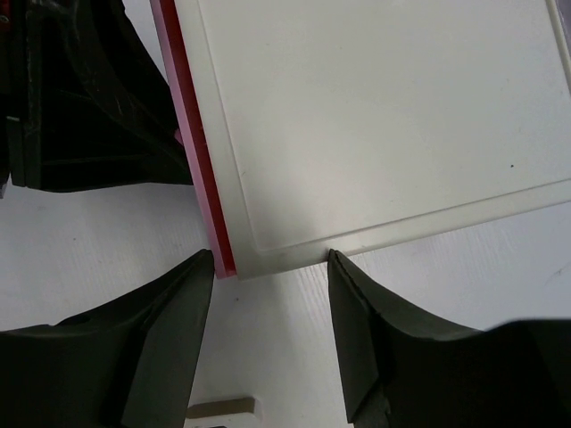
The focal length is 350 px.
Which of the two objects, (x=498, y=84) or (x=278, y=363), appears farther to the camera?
(x=278, y=363)

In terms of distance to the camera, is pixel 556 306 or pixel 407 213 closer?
pixel 407 213

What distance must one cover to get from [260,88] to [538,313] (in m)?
0.326

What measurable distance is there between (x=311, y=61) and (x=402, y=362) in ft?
0.436

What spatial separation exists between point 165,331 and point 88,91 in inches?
3.49

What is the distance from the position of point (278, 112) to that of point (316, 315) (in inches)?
8.15

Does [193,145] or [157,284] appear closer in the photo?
[157,284]

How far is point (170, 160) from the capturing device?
0.180 m

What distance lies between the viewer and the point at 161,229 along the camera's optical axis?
1.006ft

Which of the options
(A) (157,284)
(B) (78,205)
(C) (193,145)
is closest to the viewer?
(A) (157,284)

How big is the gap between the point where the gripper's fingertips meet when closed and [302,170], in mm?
40

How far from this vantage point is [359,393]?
0.089 m

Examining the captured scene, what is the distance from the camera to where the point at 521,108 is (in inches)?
6.28

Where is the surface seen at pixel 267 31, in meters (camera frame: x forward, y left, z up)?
(0.152, 0.008, 0.082)

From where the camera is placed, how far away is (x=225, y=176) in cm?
14.9

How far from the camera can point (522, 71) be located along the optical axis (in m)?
0.160

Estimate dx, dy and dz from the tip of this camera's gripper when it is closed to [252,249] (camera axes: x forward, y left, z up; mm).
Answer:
(1, 8, 4)

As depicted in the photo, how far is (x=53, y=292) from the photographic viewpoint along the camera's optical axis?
30.1cm

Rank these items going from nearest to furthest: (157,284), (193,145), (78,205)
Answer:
(157,284) → (193,145) → (78,205)

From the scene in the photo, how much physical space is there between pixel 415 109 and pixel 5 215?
0.340 meters

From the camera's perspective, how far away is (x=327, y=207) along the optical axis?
151mm

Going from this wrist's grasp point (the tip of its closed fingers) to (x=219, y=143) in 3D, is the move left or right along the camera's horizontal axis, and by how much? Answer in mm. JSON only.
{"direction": "left", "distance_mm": 22}

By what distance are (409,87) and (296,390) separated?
0.262 metres

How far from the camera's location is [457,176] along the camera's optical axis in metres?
0.157

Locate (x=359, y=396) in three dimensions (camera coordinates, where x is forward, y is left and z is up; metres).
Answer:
(0.089, -0.019, -0.045)

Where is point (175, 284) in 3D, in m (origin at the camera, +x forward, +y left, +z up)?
(0.102, 0.032, -0.019)

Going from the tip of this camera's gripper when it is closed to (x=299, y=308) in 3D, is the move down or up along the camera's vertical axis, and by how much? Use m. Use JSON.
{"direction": "down", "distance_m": 0.062}
